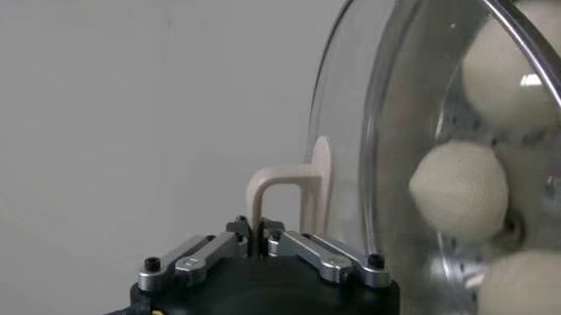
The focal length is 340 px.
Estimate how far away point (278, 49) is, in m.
0.497
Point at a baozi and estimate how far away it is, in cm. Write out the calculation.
Position in the image: (456, 190)
Opposite edges: (458, 142), (458, 239)
Span in the image = 239 - 142 = 97 px
Real span: about 7.5 cm
Distance from the camera = focal length * real span / span in the image = 340 * 7.5 / 97 = 26.3 cm
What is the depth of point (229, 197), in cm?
52.3
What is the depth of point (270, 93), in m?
0.504
